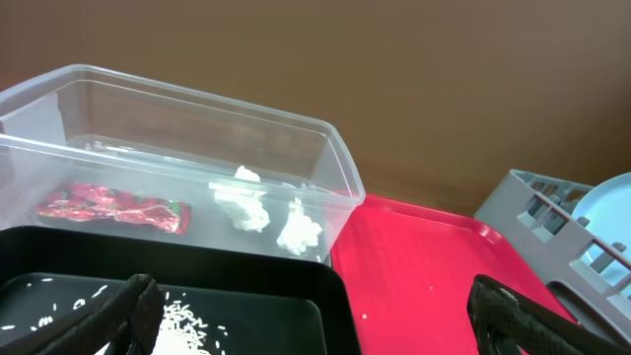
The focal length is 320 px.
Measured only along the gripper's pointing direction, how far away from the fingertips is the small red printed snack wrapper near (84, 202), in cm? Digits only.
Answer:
15.6
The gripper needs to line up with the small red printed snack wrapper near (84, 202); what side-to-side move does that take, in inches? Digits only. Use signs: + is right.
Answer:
-7.5
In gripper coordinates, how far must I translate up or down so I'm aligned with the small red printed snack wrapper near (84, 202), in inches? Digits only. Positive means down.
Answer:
2.4
